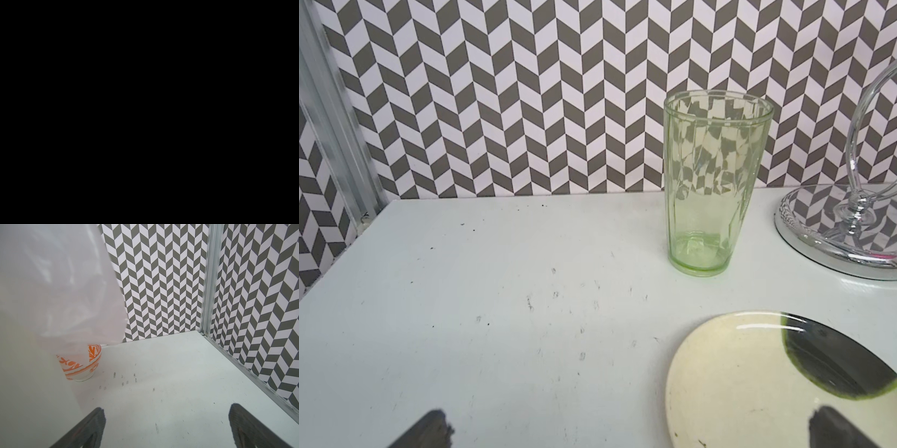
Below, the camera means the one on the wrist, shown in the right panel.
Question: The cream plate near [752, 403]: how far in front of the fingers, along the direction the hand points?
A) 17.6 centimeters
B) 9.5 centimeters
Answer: B

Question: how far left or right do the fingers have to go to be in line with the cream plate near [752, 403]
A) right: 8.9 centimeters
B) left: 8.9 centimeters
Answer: A

